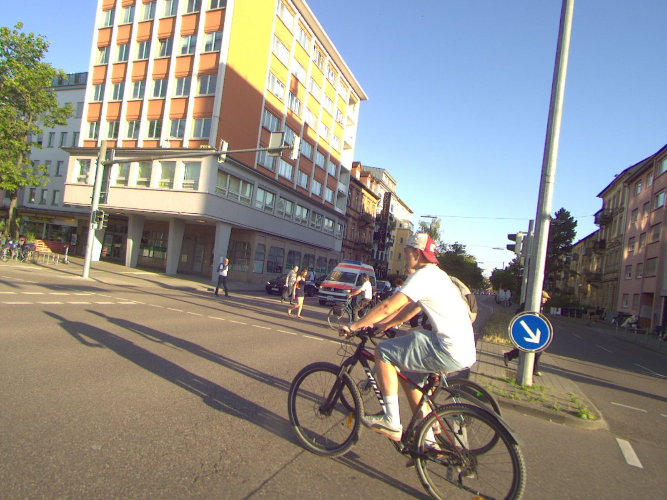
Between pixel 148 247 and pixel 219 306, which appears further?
pixel 148 247

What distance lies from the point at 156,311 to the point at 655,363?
17501 millimetres

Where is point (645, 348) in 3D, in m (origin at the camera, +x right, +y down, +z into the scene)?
(16.61, 5.09, 22.88)

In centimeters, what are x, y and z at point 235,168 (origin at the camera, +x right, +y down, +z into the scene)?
(-679, -537, 2815)

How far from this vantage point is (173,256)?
29.4 metres

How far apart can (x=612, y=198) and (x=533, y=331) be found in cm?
5859

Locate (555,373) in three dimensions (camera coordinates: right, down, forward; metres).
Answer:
(4.96, 2.69, 9.49)

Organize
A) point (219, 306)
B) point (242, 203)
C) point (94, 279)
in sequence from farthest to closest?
point (242, 203)
point (94, 279)
point (219, 306)

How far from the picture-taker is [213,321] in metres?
9.98

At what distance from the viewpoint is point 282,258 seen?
120 ft

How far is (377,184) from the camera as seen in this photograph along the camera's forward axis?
62.5m

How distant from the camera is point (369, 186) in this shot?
195 feet

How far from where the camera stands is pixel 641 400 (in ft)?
26.6

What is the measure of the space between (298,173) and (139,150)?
46.6 ft

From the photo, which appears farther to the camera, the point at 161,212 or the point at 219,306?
the point at 161,212

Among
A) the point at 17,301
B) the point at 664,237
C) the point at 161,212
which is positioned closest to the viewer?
the point at 17,301

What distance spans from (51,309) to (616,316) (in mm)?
46249

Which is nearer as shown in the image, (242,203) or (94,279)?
(94,279)

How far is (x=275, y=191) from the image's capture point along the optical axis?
110ft

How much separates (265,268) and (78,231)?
2069cm

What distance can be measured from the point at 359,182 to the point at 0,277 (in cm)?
4237

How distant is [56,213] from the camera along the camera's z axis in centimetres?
3915

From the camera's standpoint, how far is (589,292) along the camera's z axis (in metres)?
61.6
